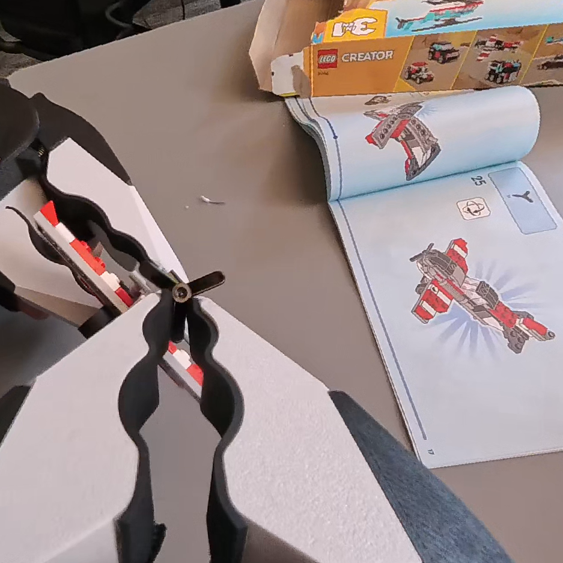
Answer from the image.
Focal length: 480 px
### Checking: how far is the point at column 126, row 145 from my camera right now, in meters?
Its depth is about 0.438 m.

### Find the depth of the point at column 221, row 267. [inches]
13.5 in.

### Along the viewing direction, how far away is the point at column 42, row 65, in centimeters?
That's 54.9 cm.

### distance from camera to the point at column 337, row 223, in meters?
The camera is 0.353 m from the point at column 337, row 223.

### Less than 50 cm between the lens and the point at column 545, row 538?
Yes

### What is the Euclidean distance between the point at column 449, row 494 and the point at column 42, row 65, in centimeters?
The distance is about 62.7 cm.

